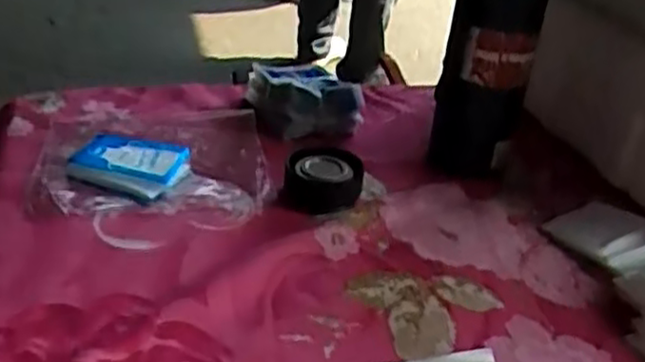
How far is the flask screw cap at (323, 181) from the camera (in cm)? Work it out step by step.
Endpoints: (283, 180), (363, 180)
Physical span ≈ 6.9 cm
Apparent span = 363 − 283 = 80 px
Focal length ≈ 750 px
Distance from the camera = focal length × physical span ÷ apparent span = 750 × 6.9 ÷ 80 = 64.7 cm
